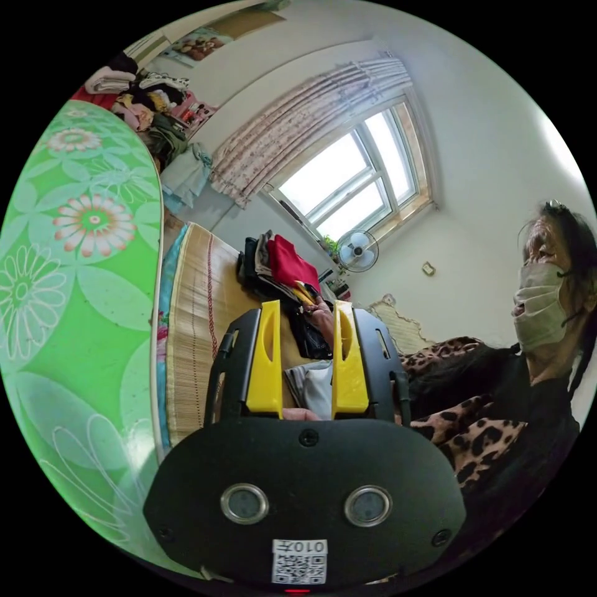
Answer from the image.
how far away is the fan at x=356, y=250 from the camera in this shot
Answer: 2263 millimeters
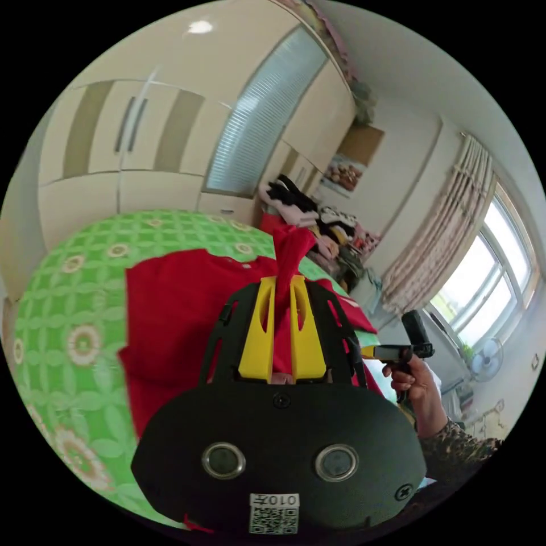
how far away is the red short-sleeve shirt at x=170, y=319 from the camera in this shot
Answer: 278 millimeters
